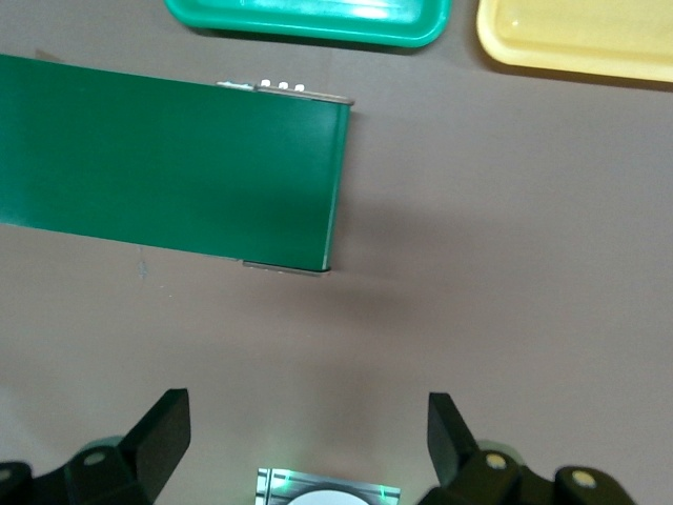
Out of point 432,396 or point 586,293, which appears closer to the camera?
point 432,396

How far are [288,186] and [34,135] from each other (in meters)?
0.226

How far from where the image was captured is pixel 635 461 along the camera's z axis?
515 millimetres

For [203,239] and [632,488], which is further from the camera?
[632,488]

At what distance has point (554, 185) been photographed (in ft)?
1.348

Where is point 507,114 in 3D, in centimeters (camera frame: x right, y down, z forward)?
(16.3, -13.6, 39.2)

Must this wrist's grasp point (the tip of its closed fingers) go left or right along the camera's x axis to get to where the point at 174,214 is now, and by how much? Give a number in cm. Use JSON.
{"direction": "left", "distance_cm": 13.8}

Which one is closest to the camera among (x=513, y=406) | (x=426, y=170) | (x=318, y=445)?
(x=426, y=170)

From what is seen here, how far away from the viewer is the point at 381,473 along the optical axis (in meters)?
0.545

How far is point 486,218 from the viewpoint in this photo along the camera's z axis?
1.397 feet

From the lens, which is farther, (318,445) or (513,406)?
(318,445)

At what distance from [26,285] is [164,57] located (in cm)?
32.0

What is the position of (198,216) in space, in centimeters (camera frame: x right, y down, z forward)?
(-12.7, -3.4, 36.6)

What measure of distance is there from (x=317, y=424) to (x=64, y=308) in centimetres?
34.3

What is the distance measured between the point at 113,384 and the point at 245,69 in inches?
16.60

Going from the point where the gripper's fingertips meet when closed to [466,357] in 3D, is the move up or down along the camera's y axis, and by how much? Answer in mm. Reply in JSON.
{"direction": "down", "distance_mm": 62}

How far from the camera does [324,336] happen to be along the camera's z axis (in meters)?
0.482

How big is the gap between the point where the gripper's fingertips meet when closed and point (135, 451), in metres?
0.069

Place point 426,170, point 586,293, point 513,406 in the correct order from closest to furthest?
point 426,170, point 586,293, point 513,406

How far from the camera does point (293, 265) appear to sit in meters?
0.379

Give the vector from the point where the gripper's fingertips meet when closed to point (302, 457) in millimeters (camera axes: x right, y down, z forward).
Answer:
(-39, 212, 379)

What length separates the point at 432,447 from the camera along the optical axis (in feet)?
0.456

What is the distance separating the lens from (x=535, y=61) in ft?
1.170

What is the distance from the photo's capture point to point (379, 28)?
0.364 meters

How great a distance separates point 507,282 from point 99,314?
480 millimetres

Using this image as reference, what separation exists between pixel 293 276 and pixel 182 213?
143 mm

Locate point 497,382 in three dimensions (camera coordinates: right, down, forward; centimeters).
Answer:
(19.1, 15.5, 48.8)
